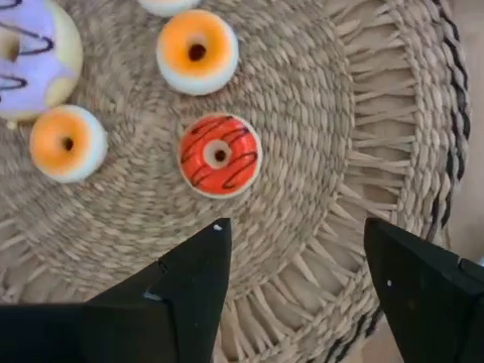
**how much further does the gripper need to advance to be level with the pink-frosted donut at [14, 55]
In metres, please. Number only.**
0.119

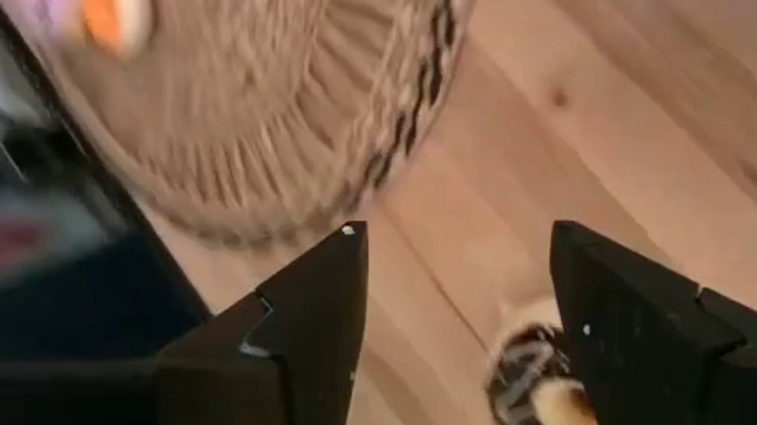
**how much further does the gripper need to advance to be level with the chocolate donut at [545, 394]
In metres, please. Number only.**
0.061

